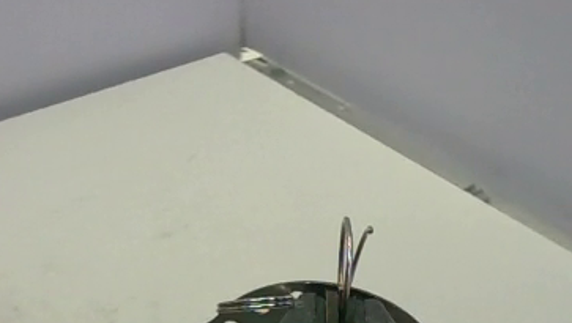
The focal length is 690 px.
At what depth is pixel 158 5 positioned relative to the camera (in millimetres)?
900

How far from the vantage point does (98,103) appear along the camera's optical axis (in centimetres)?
85.2

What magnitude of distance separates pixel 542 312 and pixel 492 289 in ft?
0.161

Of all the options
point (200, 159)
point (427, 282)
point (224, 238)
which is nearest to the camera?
point (427, 282)

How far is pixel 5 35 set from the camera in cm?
79.2

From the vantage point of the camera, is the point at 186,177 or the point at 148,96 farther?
the point at 148,96

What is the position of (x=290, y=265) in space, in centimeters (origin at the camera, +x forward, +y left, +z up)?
(61.7, -0.5, -9.5)

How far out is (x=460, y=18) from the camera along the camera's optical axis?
2.305 feet

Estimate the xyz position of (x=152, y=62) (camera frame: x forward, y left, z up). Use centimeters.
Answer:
(93.6, 17.3, 12.8)

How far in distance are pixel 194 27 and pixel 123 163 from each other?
279 mm

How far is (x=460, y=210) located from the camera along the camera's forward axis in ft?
2.292

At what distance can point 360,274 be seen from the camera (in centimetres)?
61.0

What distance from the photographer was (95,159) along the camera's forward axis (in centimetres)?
74.8

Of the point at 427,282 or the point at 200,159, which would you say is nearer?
the point at 427,282

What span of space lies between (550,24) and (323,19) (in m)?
0.314

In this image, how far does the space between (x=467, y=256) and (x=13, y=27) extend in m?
0.546

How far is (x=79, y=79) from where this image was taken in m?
0.877

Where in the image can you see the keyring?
[256,304]
